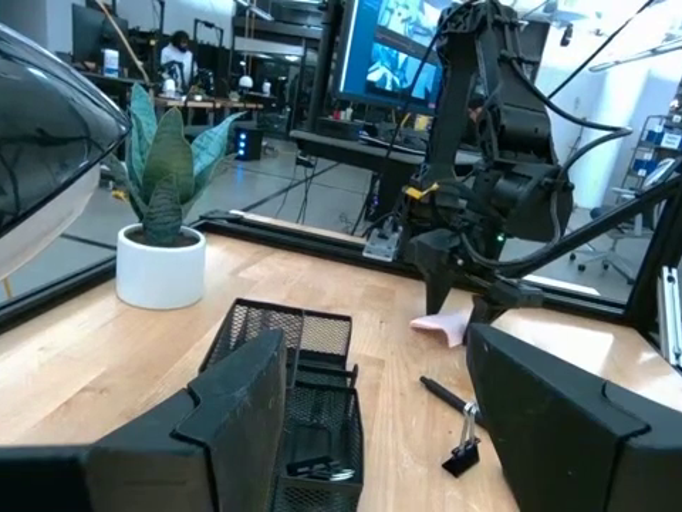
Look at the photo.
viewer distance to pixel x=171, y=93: 4545 millimeters
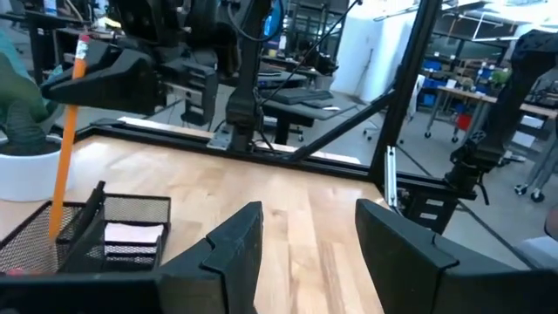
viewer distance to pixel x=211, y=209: 488 millimeters
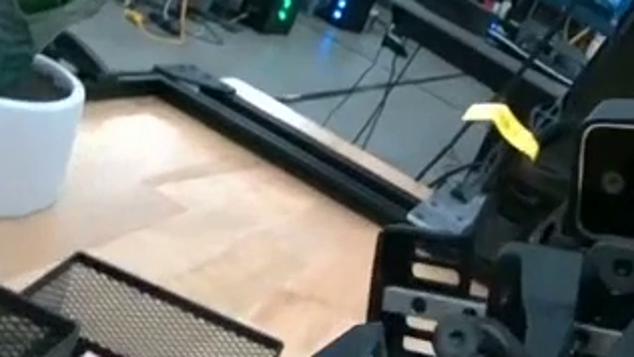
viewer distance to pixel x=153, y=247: 445 millimeters
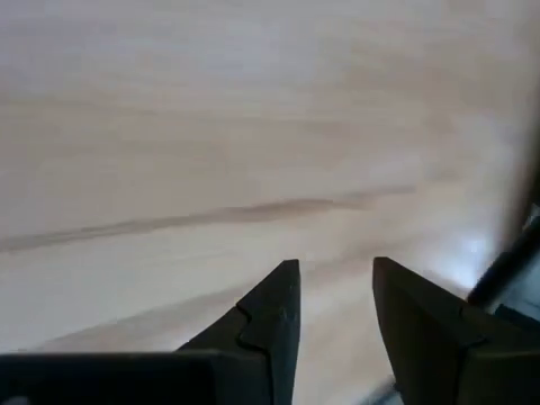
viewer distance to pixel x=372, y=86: 238 millimeters
